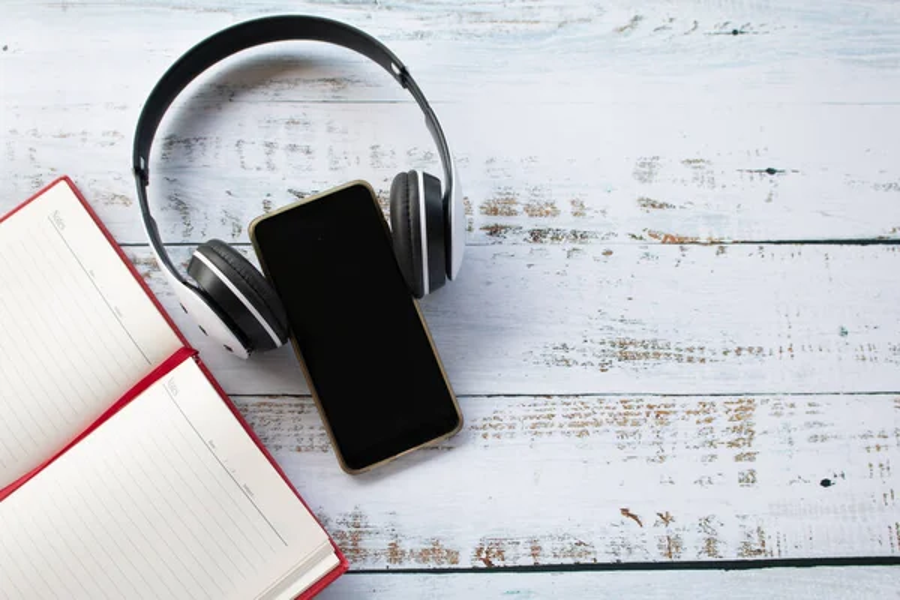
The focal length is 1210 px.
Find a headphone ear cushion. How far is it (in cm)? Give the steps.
Location: (407, 230)
Opposite edges: (401, 173), (414, 296)
Span in the image = sqrt((414 - 401)**2 + (296 - 173)**2) = 124 px
True span ~ 6.9 cm
Depth = focal length * true span / span in the image = 1210 * 6.9 / 124 = 67.3 cm
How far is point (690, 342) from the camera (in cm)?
72.7
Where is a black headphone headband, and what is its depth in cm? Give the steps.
Location: (255, 39)
Opposite edges: (141, 114), (399, 60)
Span in the image = sqrt((399 - 141)**2 + (114 - 60)**2) = 264 px
True span ~ 15.5 cm
Depth = focal length * true span / span in the image = 1210 * 15.5 / 264 = 71.0 cm
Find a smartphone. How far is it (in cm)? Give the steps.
Location: (357, 326)
Opposite edges: (306, 200), (405, 452)
Span in the image = sqrt((405 - 306)**2 + (452 - 200)**2) = 271 px
True span ~ 15.9 cm
Depth = focal length * true span / span in the image = 1210 * 15.9 / 271 = 71.0 cm
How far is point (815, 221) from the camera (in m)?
0.742
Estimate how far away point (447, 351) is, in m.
0.723
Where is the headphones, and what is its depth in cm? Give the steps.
Location: (225, 267)
Opposite edges: (153, 252), (444, 141)
Span in the image = sqrt((444 - 153)**2 + (252 - 141)**2) = 311 px
True span ~ 17.1 cm
Depth = focal length * true span / span in the image = 1210 * 17.1 / 311 = 66.5 cm
